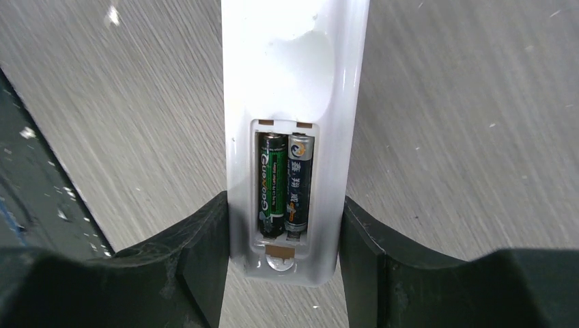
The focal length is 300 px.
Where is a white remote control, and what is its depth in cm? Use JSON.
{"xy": [293, 82], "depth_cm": 9.6}
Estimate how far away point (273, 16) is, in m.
0.091
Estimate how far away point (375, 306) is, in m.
0.080
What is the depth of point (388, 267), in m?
0.069
